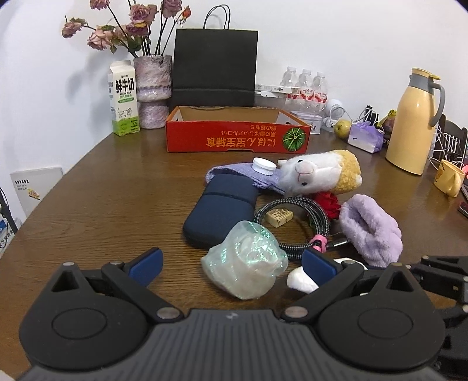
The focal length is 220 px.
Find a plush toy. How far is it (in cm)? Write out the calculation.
Position in the image: (319, 173)
Endpoints: (315, 153), (322, 192)
Size in pixels = sqrt((322 - 315)**2 + (192 - 153)**2) = 40 px
Real size ~ 4.9 cm
Distance = focal length * real size / size in pixels = 220 * 4.9 / 40 = 26.9 cm
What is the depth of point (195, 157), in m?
0.448
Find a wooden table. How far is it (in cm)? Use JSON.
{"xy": [102, 205], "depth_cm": 28.6}
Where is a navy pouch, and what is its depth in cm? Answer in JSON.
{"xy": [222, 208], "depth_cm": 24.8}
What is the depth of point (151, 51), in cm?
60.7
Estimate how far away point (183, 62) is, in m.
0.558
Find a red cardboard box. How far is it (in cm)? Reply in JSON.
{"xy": [237, 138], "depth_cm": 46.4}
